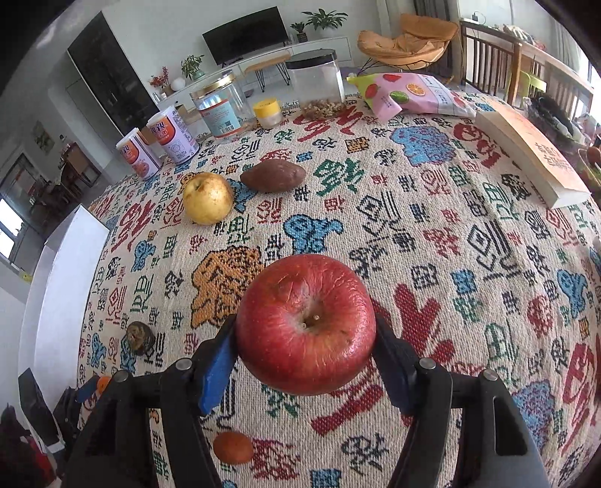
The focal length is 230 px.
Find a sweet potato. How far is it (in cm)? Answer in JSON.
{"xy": [273, 179], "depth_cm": 24.5}
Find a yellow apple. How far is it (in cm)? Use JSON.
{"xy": [207, 202], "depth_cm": 23.7}
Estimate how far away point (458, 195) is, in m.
0.205
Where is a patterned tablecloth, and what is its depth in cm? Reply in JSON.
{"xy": [432, 225], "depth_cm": 19.6}
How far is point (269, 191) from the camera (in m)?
0.262
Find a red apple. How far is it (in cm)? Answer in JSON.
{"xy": [306, 325], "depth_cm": 9.0}
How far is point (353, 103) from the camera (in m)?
0.350
